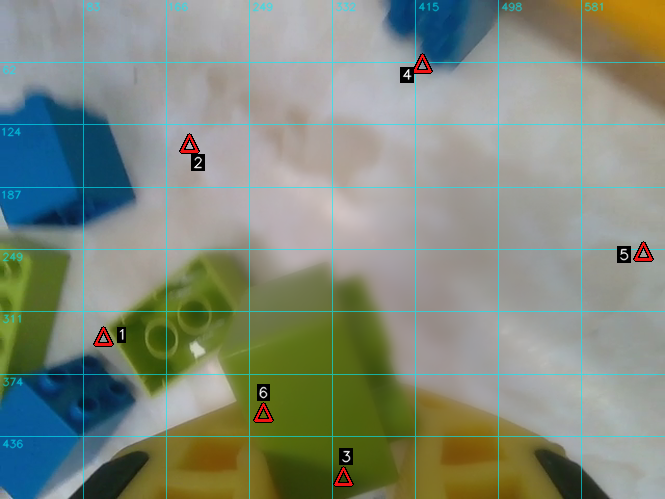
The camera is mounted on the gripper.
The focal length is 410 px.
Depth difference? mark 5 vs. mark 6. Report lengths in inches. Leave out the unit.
2.9
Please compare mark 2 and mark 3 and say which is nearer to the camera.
mark 3
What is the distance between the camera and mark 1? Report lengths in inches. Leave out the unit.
6.9
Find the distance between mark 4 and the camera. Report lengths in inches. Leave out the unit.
5.8
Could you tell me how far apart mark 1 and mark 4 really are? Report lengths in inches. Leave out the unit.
6.7
